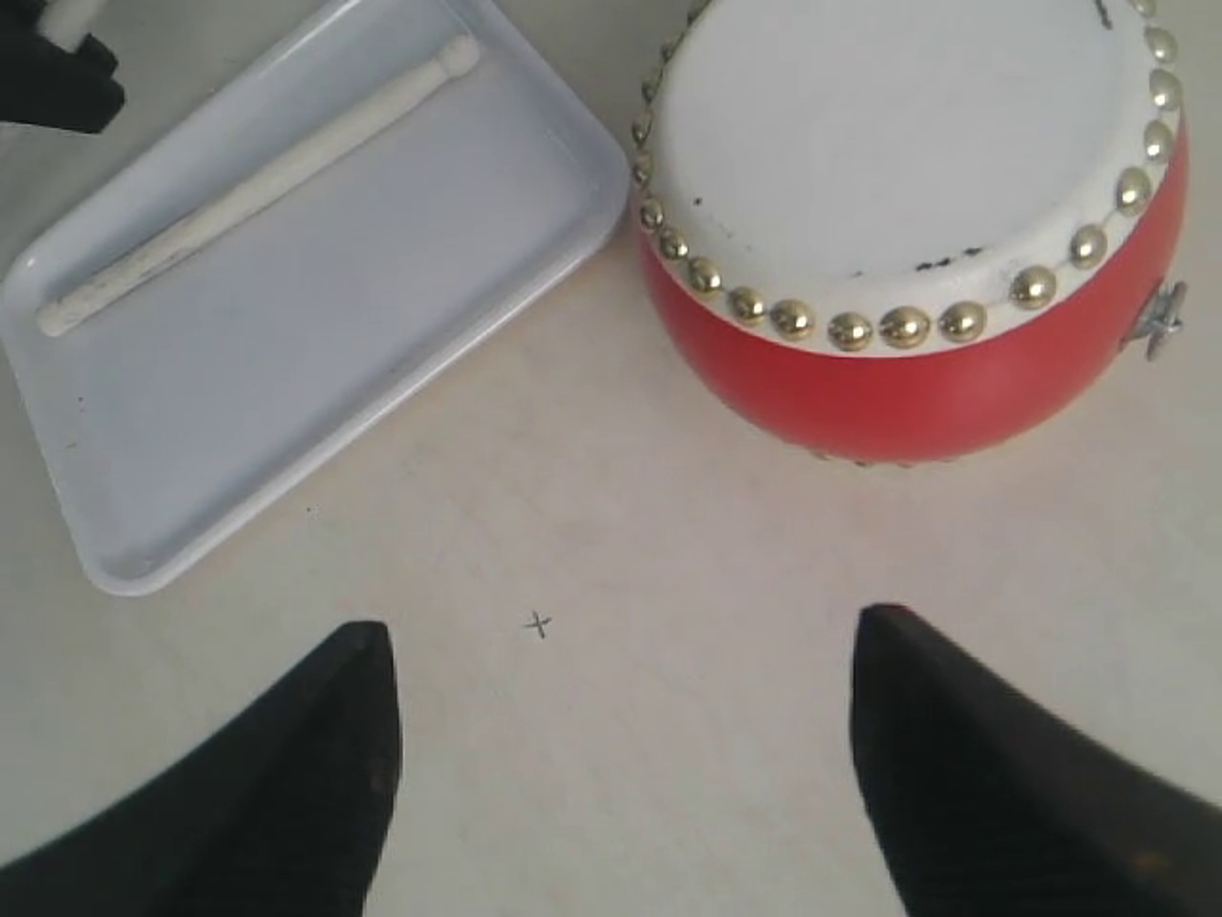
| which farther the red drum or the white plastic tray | The white plastic tray |
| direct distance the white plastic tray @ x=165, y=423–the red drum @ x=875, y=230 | 30.3 cm |
